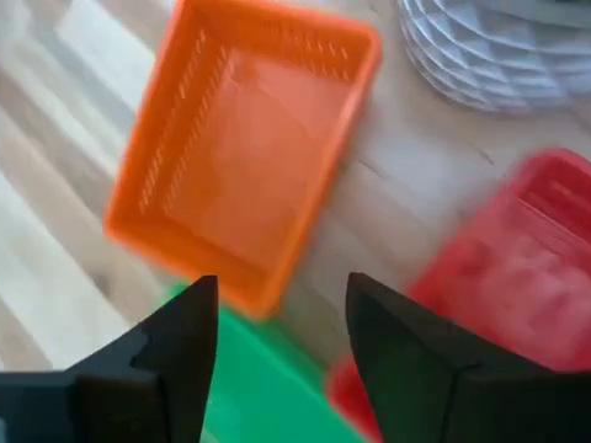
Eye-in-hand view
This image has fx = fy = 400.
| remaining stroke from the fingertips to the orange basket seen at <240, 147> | 19.6 cm. |
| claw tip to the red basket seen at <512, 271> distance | 19.3 cm. |
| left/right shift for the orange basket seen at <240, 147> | Left 1.2 cm. |
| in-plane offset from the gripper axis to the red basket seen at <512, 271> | Right 14.8 cm, down 5.2 cm. |
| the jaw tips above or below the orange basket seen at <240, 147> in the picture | Below. |
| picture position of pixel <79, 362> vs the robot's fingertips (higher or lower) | Lower. |
